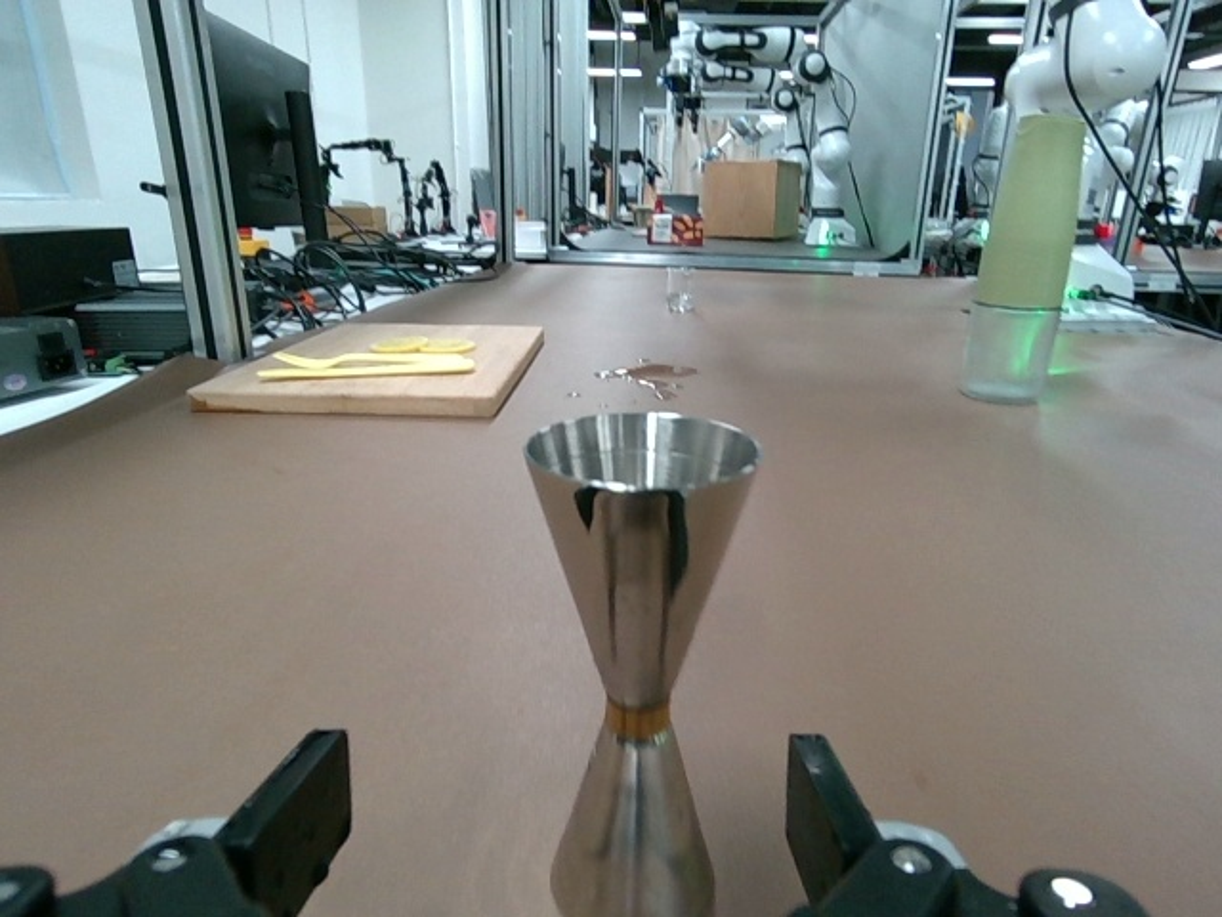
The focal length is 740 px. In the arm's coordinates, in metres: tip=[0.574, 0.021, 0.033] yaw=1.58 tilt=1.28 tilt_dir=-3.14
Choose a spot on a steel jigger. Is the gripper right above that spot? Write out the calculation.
Steel jigger: pixel (638, 648)
Where the gripper would land: (571, 746)
Gap right in the picture: about 0.015 m
Gap up in the picture: about -0.008 m, after correcting for the viewing angle (in raw pixels, the point is above the landing spot)
Picture right, in the arm's axes = (cos(yaw), sin(yaw)) = (cos(1.58), sin(1.58)) = (-0.009, 1.000)
Picture up, in the arm's axes = (-sin(yaw), cos(yaw)) = (-1.000, -0.009)
Move = gap right * picture right + gap up * picture up = 0.015 * (-0.009, 1.000) + (-0.008) * (-1.000, -0.009) = (0.008, 0.015) m
Target = tip + move = (0.574, 0.021) + (0.008, 0.015) = (0.582, 0.036) m
Distance to move = sqrt(0.008^2 + 0.015^2) = 0.017 m
Lined up (within 0.02 m)? 0.017 < 0.02, so yes
